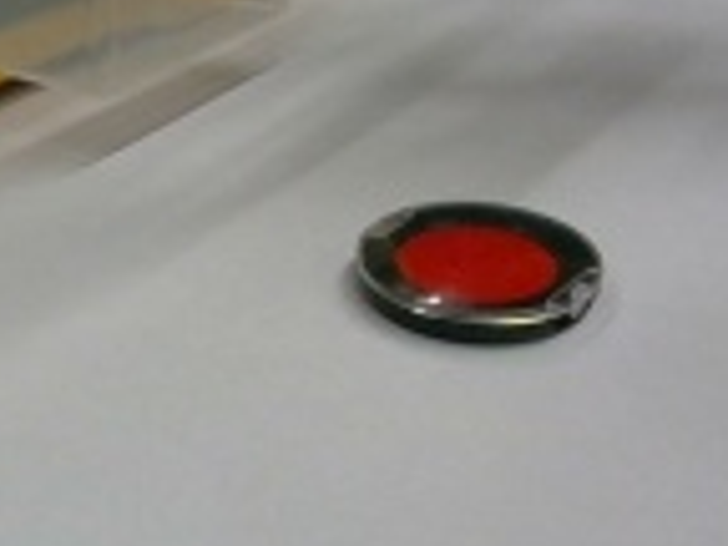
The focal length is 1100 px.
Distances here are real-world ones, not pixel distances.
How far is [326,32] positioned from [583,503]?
11.83 inches

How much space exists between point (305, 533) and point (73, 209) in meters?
0.157

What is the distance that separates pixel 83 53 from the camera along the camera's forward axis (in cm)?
34.5

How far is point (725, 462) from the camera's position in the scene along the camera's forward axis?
245 millimetres

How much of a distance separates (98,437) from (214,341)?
0.046 metres

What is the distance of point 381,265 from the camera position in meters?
0.291

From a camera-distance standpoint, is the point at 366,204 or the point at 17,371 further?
the point at 366,204

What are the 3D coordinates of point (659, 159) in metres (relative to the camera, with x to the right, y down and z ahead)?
(0.091, -0.036, 0.377)

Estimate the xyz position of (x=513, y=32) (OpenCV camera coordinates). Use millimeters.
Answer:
(60, -102, 488)

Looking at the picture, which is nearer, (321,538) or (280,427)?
(321,538)

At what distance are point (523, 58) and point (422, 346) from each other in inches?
8.47

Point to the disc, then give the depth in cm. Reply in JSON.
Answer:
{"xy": [477, 265], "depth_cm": 29.6}

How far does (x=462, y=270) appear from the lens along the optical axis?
0.294 meters

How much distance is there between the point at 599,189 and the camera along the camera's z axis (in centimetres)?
35.6

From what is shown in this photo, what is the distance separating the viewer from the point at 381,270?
0.290 meters

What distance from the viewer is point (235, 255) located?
0.313m

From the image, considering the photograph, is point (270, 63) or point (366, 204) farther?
point (270, 63)

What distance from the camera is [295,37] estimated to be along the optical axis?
480 mm
